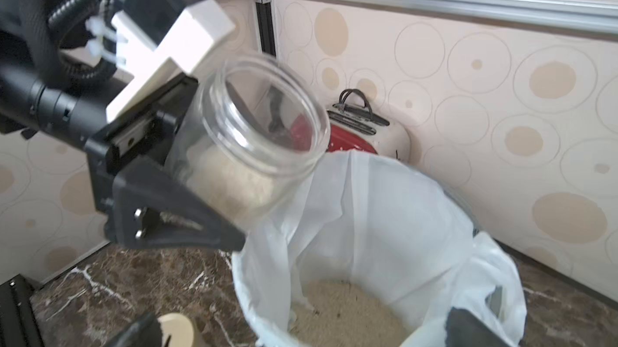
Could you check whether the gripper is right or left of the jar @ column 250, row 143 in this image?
Right.
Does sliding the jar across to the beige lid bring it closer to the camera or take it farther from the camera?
Farther.
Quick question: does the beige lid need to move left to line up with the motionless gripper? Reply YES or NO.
NO.
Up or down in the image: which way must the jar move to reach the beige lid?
Down.
